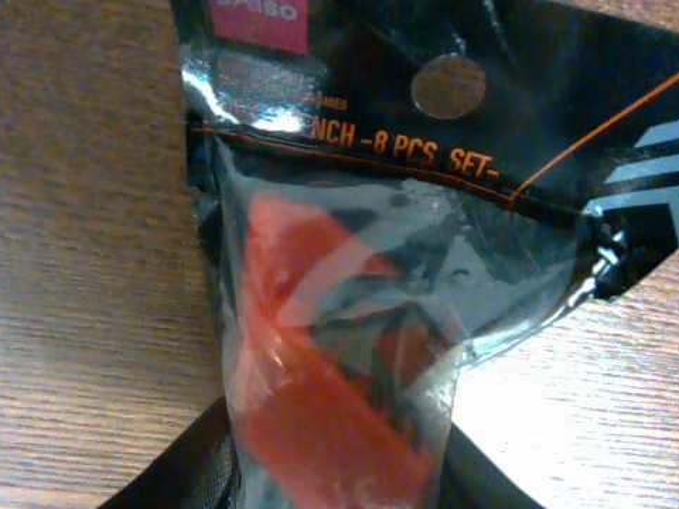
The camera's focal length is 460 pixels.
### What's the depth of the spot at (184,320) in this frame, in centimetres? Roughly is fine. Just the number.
9

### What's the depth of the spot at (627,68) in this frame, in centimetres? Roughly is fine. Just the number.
7

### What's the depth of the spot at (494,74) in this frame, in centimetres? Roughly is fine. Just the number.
7

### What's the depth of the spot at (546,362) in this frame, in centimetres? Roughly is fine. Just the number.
10

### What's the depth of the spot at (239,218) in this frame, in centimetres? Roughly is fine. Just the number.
7

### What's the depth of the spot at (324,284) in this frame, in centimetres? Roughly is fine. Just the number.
7

